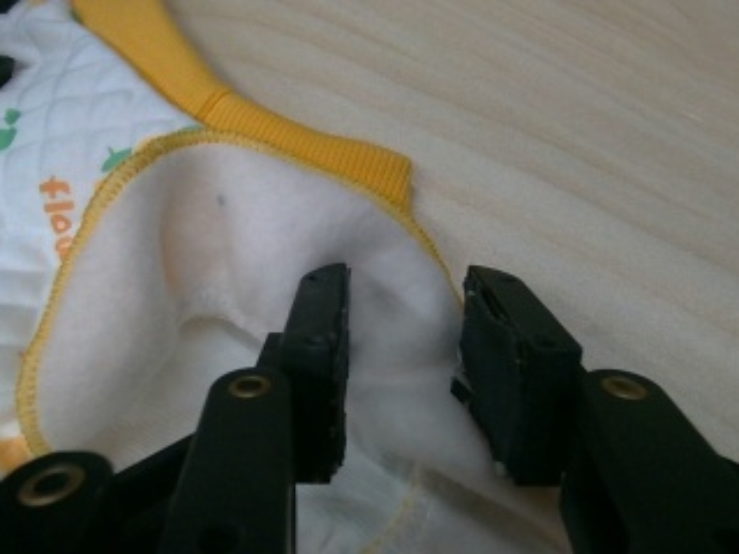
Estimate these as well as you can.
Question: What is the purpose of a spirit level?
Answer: A spirit level is used to check whether a surface is perfectly horizontal or vertical.

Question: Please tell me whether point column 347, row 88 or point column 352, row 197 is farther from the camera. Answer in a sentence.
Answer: Point column 347, row 88 is the more distant one.

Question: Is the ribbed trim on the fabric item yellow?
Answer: Yes, it is yellow.

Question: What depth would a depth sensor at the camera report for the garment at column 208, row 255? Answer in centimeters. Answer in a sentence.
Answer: That's 9.9 centimeters.

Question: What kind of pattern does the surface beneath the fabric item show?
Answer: Woodgrain

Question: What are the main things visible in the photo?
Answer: Garment, black gripper fingers, light wooden surface

